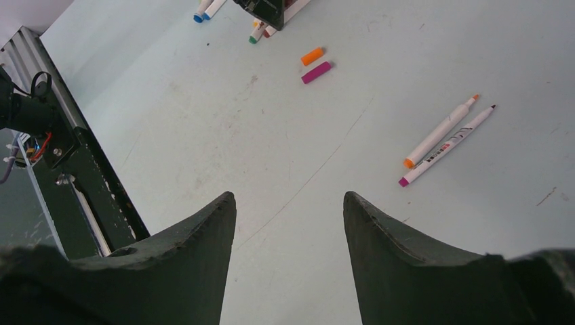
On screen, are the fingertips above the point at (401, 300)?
yes
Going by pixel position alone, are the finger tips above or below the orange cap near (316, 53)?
below
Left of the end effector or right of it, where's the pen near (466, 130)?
right
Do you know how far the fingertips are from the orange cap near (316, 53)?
approx. 11.9 inches
